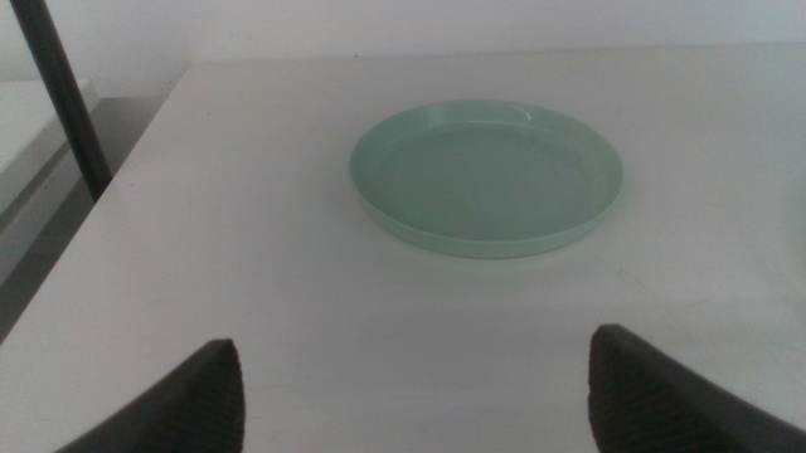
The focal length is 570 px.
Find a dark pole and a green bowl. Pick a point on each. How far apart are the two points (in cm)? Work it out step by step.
Dark pole: pixel (63, 102), depth ≈ 38.2 cm
Green bowl: pixel (486, 176), depth ≈ 41.4 cm
Difference across the image ≈ 29.1 cm
Depth difference = 41.4 − 38.2 = 3.2 cm
Straight-line distance = √(difference across the image² + depth difference²) = √(29.1² + 3.2²) = 29.3 cm
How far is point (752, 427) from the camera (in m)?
0.077
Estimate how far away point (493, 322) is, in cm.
30.5
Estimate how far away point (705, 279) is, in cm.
32.4
